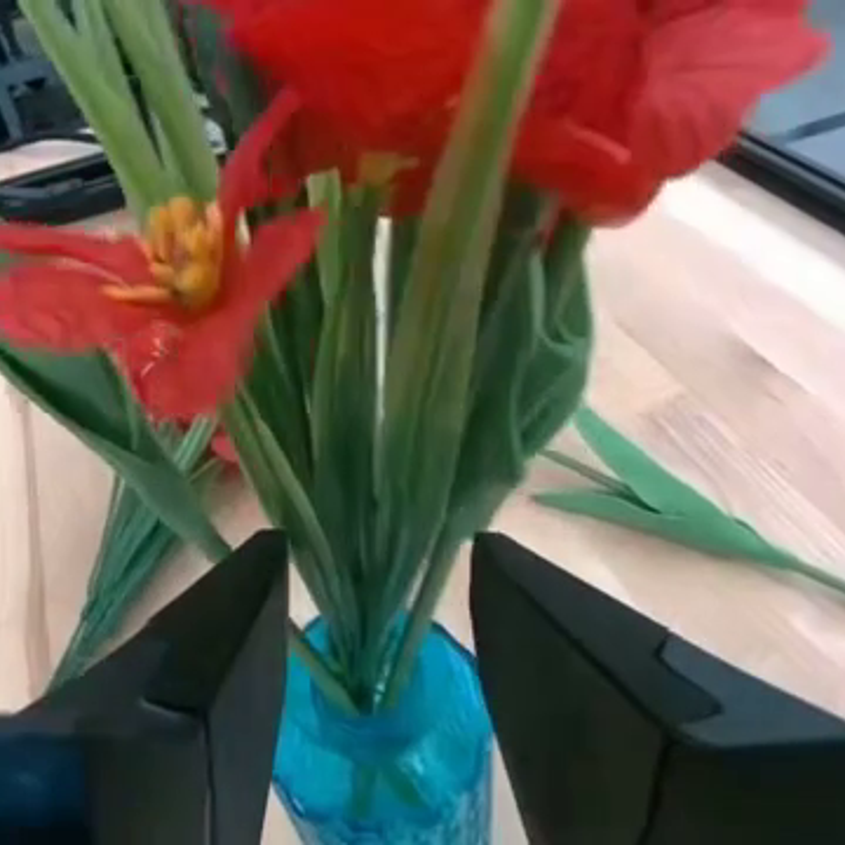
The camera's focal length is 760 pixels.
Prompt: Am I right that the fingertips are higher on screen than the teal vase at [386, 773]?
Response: Yes.

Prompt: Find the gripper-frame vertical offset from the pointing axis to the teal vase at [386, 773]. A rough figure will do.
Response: Shift 6 centimeters down.

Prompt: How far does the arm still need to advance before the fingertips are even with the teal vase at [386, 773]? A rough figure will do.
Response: Still 2 centimeters.

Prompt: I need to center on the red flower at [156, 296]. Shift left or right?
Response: I'd say left.

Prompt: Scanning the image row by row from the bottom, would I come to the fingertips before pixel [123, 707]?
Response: No.

